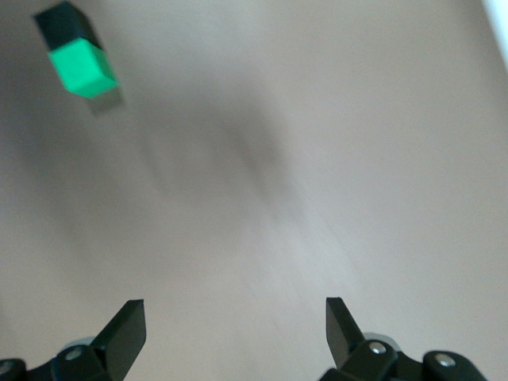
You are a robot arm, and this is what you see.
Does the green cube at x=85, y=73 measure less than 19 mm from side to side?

nope

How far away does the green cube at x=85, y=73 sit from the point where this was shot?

about 27.3 cm

